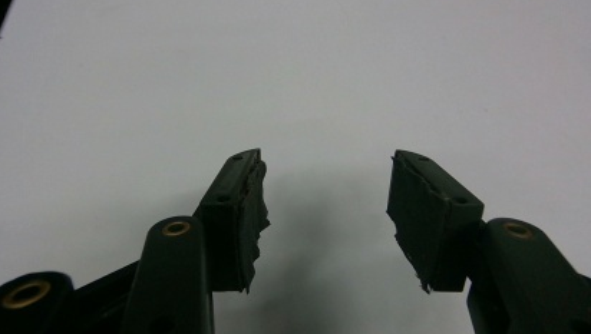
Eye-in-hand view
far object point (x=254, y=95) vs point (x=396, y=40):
point (x=396, y=40)
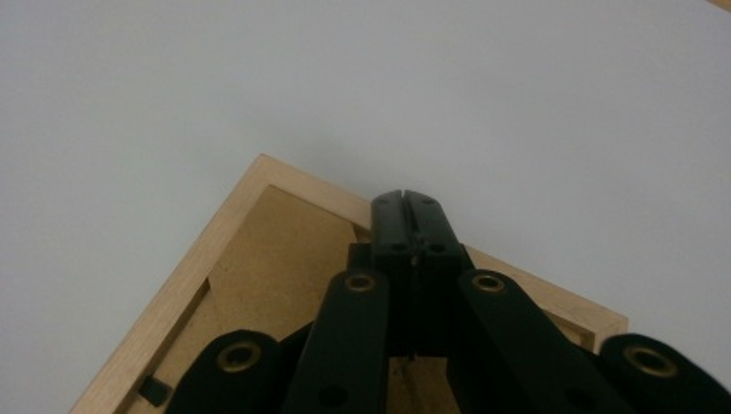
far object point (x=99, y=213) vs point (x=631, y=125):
point (x=631, y=125)
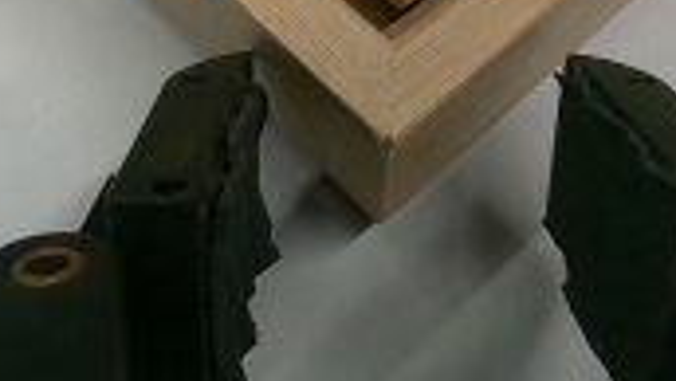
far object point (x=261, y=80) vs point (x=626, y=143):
point (x=261, y=80)
